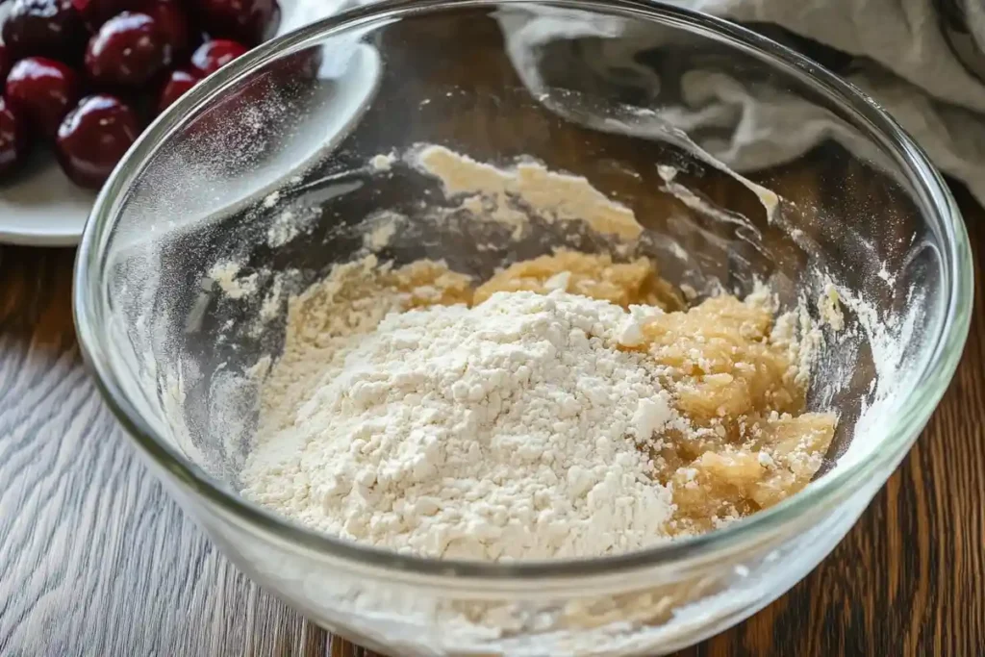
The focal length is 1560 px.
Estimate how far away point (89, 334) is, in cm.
30.0
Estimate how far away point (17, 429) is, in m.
0.367
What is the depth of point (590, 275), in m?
0.381
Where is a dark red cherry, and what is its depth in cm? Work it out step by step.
Location: (95, 138)
Edge pixels: (72, 180), (117, 98)
Span in pixels = √((117 - 72)² + (180 - 98)²) = 94 px
True span ≈ 2.4 cm
Distance from the camera = focal length · true span / span in pixels = 1560 · 2.4 / 94 = 39.8 cm
